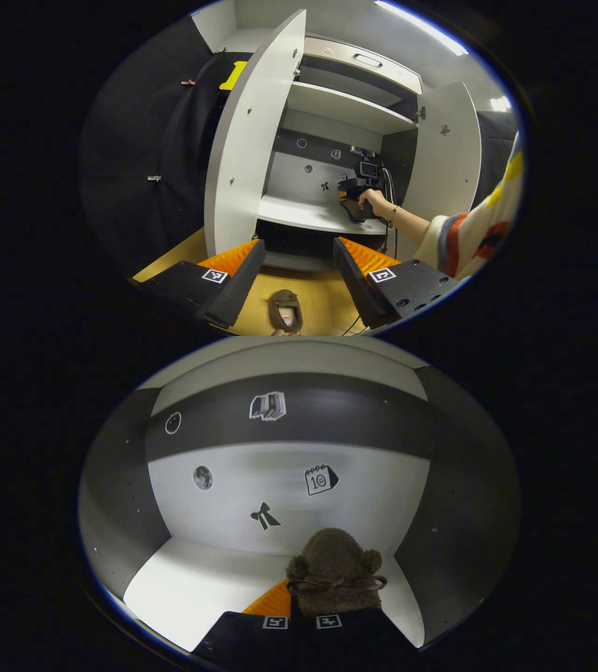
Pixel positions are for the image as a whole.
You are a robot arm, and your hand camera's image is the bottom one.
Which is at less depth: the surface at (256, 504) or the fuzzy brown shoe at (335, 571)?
The fuzzy brown shoe at (335, 571)

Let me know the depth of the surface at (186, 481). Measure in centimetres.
18.8 cm

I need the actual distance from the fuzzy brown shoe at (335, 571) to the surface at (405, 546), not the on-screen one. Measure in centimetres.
19.7 cm

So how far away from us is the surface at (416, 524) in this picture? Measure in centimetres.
18.9 cm

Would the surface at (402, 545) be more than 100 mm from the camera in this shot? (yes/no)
Yes

